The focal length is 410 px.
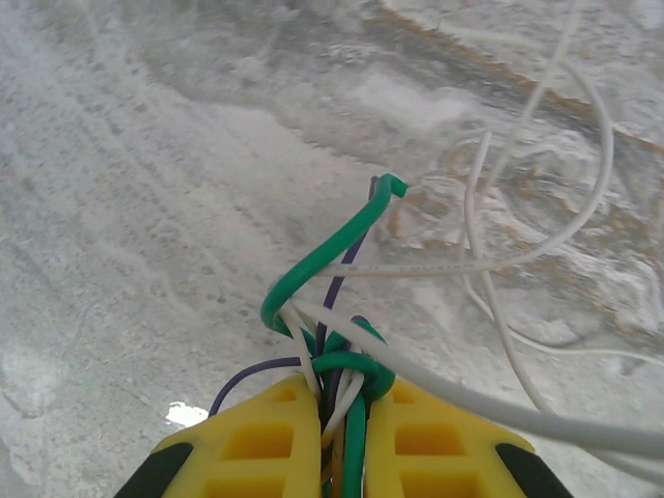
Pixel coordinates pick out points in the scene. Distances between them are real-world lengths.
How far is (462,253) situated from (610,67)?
7.6cm

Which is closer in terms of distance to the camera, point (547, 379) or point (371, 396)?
point (371, 396)

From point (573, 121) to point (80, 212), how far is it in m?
0.159

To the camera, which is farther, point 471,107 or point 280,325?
point 471,107

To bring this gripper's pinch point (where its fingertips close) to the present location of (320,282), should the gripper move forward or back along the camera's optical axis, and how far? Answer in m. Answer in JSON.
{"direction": "forward", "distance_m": 0.037}

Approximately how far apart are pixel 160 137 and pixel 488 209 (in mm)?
106

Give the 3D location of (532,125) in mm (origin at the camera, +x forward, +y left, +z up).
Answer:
(129, -62, 40)

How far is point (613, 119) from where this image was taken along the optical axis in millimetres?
129

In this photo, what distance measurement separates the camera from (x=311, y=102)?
0.127 metres

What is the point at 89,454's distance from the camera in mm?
131

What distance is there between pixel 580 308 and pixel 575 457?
0.049m

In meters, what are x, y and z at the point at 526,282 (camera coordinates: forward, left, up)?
(0.131, -0.061, -0.011)

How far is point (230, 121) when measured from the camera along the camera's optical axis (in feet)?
0.418

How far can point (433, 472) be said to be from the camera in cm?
5.8

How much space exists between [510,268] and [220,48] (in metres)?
0.115

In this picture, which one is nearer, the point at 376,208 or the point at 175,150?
the point at 376,208

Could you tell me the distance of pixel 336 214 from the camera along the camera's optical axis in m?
0.129

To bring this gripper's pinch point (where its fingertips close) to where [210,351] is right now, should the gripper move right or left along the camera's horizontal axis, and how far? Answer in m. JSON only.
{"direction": "left", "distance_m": 0.042}

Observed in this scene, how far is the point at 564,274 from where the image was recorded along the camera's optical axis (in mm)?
131

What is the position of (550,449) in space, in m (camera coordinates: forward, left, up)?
(0.133, -0.071, -0.066)

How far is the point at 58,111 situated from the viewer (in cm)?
12.6

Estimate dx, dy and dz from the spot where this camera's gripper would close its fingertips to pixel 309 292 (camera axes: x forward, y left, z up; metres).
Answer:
(0.037, 0.010, 0.022)

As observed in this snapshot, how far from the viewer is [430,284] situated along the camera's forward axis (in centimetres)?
13.0

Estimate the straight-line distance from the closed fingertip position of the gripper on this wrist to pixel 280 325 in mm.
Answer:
23
